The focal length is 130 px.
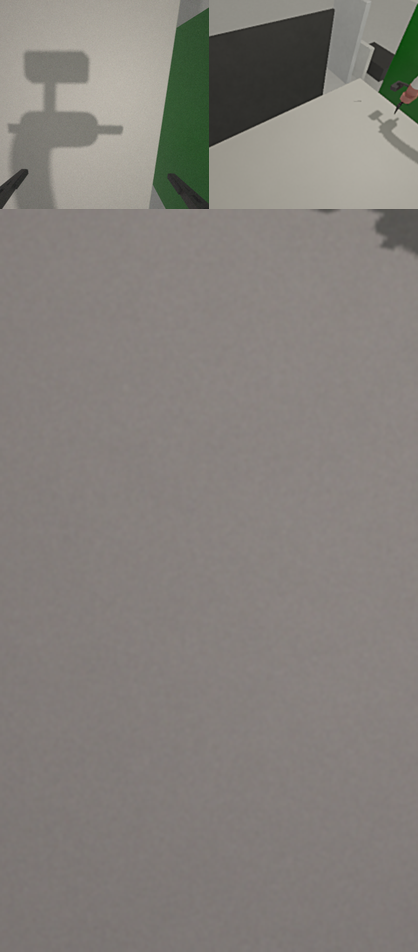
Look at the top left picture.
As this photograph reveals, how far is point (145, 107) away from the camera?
0.651 feet

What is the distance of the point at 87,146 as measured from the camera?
8.06 inches

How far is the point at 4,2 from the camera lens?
0.529ft

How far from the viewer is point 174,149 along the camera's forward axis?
0.757 m

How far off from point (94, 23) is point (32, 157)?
0.215 metres

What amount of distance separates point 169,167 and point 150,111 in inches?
29.46

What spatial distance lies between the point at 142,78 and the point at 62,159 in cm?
17.1

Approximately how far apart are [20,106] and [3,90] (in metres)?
0.031

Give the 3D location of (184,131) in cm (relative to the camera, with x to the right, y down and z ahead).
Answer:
(38.8, 13.3, 68.0)

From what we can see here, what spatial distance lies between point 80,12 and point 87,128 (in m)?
0.157

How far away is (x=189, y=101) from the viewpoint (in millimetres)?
658

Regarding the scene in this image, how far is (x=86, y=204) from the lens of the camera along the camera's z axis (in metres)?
0.225

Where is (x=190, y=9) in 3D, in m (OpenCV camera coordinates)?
(0.606, -0.668, 0.988)

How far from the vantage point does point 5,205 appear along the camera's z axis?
0.216 metres

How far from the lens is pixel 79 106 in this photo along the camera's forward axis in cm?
19.2

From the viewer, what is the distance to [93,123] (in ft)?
0.650

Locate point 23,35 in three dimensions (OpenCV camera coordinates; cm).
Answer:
(-10.6, -9.1, 17.0)

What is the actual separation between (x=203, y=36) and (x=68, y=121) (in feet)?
2.258
